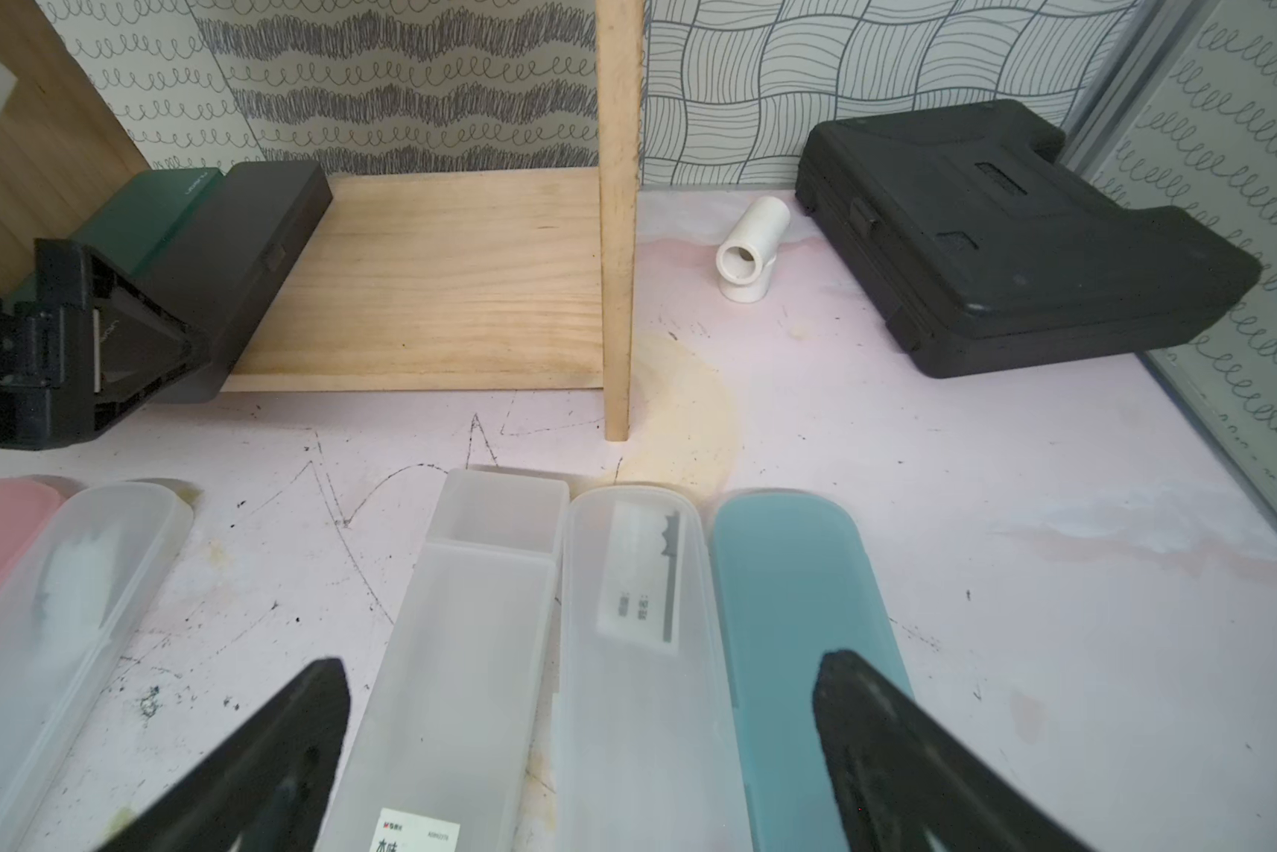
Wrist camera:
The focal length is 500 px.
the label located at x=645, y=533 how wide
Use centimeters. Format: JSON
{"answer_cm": 3.7}
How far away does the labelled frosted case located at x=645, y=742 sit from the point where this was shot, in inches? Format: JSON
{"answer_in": 8.3}
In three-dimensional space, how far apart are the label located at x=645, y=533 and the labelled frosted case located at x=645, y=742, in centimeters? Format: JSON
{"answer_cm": 8.8}
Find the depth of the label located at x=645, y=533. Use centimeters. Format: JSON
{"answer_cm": 26.6}
